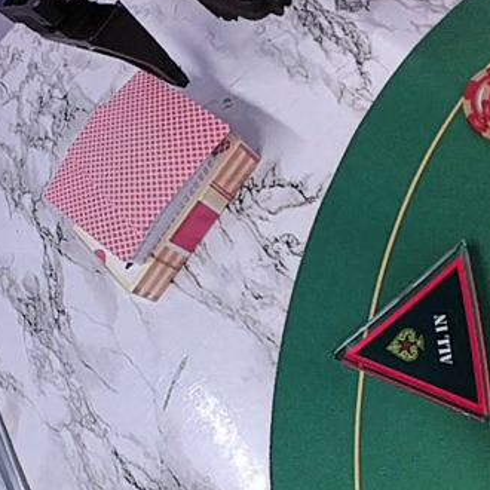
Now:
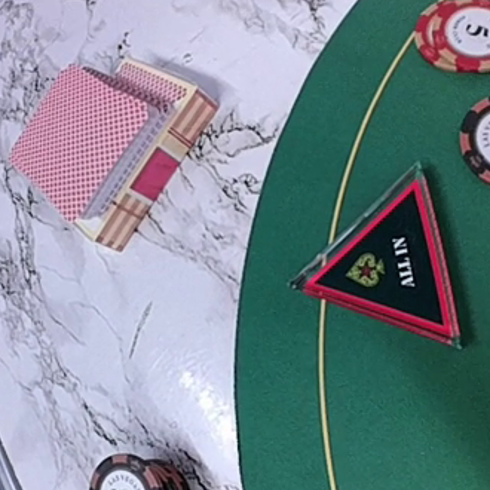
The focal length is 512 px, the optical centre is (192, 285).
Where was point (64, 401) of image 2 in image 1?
[93, 446]
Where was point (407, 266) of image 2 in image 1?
[446, 344]
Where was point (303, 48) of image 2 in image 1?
[349, 104]
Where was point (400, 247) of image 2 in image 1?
[440, 324]
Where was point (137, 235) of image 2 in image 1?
[173, 286]
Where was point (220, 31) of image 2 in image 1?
[262, 78]
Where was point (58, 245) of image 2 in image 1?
[89, 288]
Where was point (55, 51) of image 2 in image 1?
[86, 79]
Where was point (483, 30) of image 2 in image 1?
out of view
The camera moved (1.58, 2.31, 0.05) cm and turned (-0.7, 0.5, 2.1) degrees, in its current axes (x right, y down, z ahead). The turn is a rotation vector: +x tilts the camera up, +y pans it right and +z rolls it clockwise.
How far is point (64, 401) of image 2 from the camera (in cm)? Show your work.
Match in image 1: (93, 446)
Lens distortion: too large to triangulate
Depth ≈ 26.1 cm
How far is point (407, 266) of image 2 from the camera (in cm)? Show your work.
Match in image 1: (446, 344)
Lens distortion: too large to triangulate
Depth ≈ 17.5 cm
